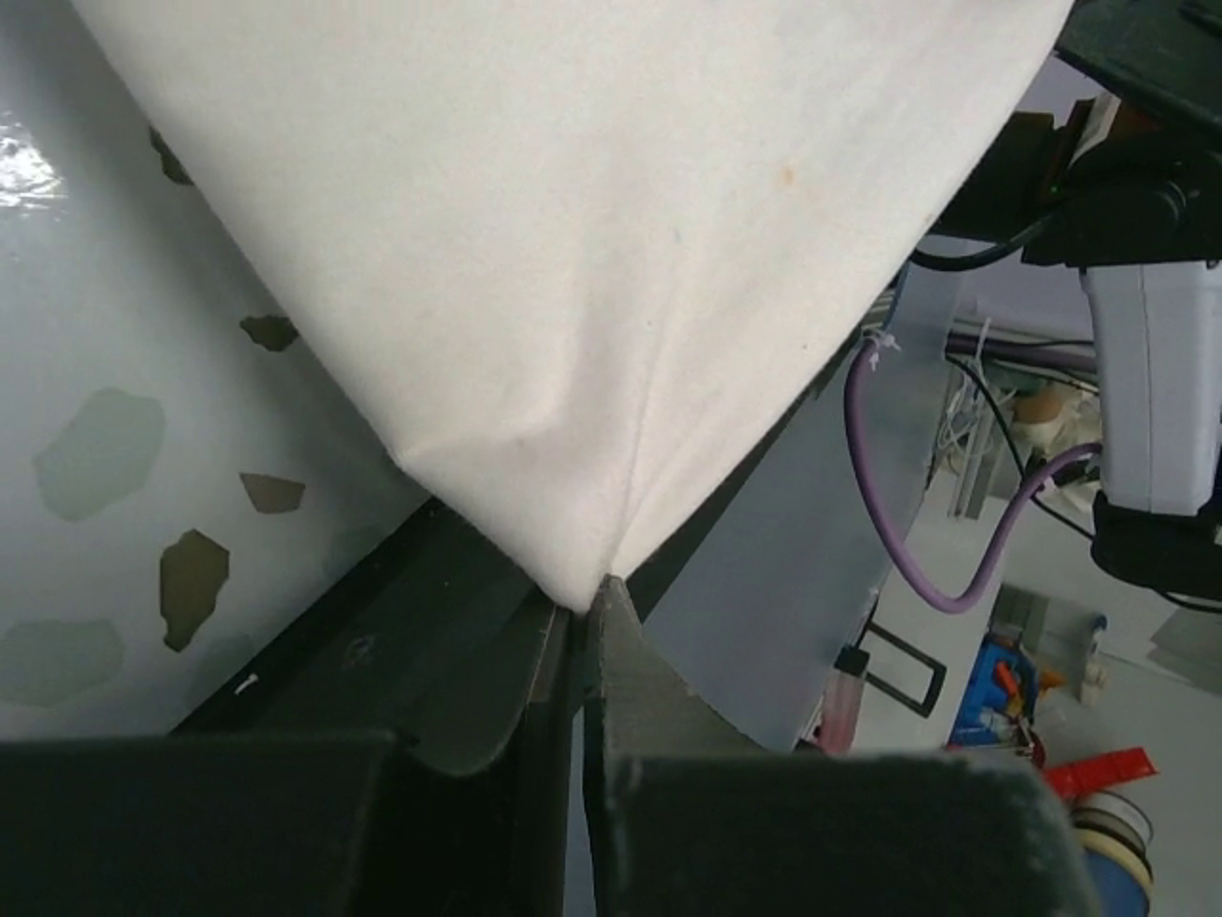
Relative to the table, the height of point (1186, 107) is 4.6 inches.
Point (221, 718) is 0.0 inches above the table.
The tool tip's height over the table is 1.6 inches.
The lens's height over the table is 4.3 inches.
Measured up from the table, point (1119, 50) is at 3.7 inches.
